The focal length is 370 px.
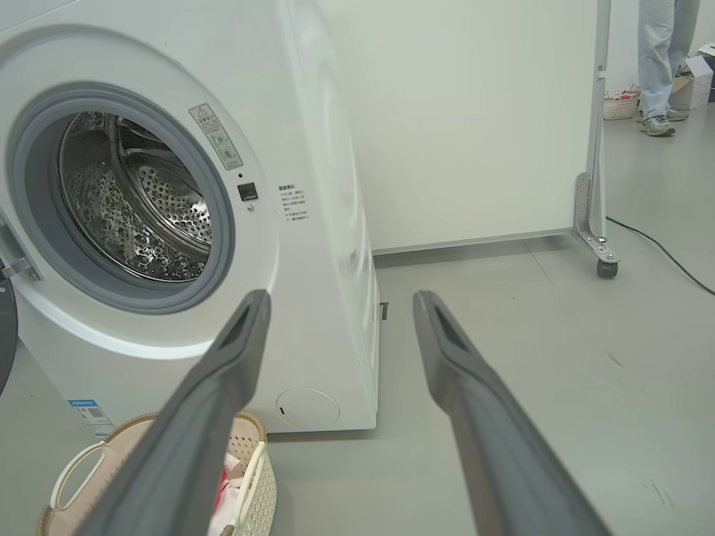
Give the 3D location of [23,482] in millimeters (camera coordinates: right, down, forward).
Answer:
(-644, 418, 634)

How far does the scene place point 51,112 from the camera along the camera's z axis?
401mm

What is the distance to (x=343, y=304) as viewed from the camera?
49.6 centimetres

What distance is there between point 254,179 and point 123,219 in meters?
0.384

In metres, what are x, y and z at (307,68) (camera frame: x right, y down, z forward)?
(-0.059, -0.235, 0.426)

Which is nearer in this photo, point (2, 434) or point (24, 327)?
point (24, 327)

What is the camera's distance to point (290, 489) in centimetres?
57.4

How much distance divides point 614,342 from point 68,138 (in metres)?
1.026

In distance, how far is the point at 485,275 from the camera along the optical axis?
103.9 centimetres

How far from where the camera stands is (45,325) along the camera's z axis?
536 mm

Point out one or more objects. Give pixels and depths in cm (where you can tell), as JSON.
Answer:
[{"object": "black cable", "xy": [707, 289]}, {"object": "cream basket", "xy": [97, 461]}, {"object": "wheeled white partition", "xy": [596, 185], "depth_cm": 98.7}, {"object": "white washing machine", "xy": [313, 133], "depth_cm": 41.6}]

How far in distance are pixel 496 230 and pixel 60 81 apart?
1.009 metres

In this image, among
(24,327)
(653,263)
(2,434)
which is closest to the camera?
(24,327)

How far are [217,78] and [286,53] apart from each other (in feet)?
0.247

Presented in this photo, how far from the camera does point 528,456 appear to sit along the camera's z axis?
6.4 centimetres

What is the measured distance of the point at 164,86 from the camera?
38.2 centimetres

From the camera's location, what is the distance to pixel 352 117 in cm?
92.3

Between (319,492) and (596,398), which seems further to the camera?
(596,398)
